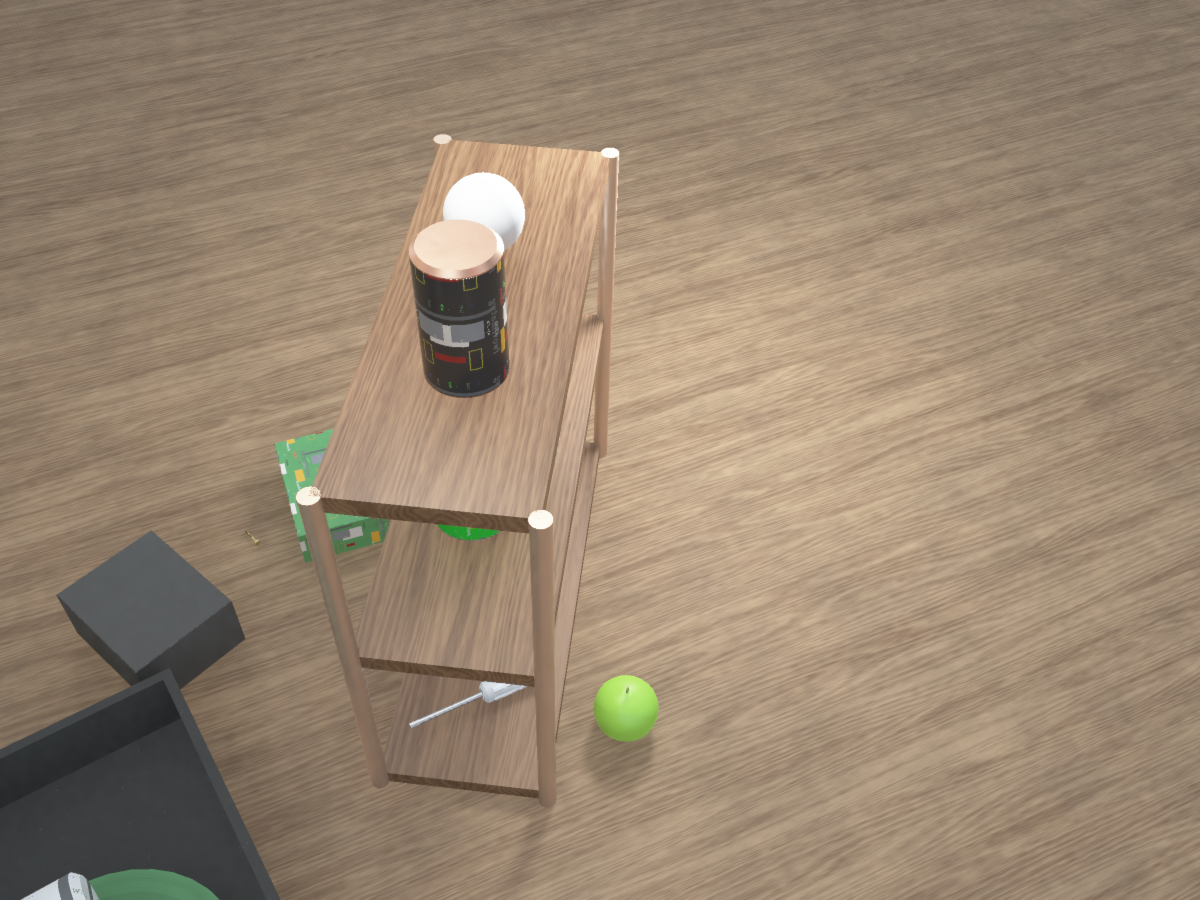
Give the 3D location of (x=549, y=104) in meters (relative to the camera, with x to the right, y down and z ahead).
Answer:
(-0.087, -0.593, 1.955)

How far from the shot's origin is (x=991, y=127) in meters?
1.937

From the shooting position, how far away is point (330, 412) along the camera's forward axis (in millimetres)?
1443

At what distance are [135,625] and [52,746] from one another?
134 mm

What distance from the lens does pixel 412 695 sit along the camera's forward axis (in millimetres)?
1151

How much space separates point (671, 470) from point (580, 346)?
0.249 meters

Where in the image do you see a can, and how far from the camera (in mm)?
(461, 307), 793 mm

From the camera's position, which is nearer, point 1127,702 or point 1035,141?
point 1127,702

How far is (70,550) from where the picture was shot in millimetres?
1286

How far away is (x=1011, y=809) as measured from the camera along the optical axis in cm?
110.1

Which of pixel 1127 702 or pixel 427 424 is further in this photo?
pixel 1127 702

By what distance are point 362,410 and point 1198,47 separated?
1.975 meters

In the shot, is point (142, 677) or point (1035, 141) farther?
point (1035, 141)

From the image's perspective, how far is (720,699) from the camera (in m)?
1.176

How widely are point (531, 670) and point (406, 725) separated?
250 mm

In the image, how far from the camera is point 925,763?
1.132 meters

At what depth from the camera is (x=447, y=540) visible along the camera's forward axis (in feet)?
3.375

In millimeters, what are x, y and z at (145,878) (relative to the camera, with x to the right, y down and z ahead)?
(-404, 381, 1012)
